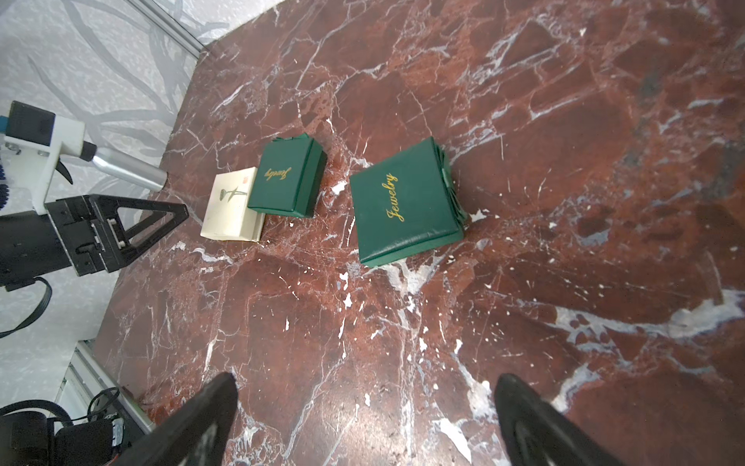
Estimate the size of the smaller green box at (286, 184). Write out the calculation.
Actual size ≈ 9.2 cm
Opposite edges: (279, 215), (298, 136)
Size in the image = √((298 - 279)² + (215 - 136)²) = 81 px
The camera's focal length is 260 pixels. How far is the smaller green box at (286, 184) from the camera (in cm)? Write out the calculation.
Depth = focal length · actual size / size in the image = 260 · 9.2 / 81 = 29.5 cm
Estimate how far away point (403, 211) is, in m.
0.217
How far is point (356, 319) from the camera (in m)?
0.255
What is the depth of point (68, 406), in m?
0.519
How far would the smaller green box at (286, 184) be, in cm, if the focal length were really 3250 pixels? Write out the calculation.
Depth = focal length · actual size / size in the image = 3250 · 9.2 / 81 = 369.1 cm
